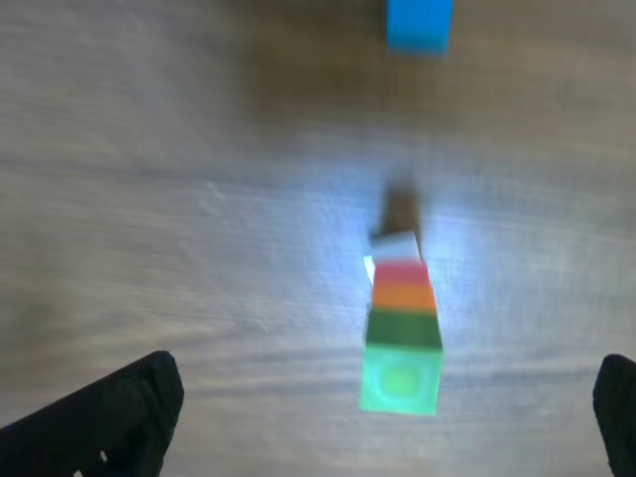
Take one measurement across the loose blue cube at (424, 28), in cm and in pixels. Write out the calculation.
True size ≈ 2.6 cm
Endpoints: (384, 28), (449, 28)
Size in pixels = 449 - 384 = 65 px
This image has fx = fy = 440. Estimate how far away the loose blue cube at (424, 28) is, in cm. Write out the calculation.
Depth = focal length * true size / size in pixels = 440 * 2.6 / 65 = 17.6 cm
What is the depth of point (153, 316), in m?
0.245
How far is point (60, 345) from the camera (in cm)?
25.2
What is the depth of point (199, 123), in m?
0.211
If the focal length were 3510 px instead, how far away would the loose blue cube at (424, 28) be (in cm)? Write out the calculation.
Depth = focal length * true size / size in pixels = 3510 * 2.6 / 65 = 140.4 cm
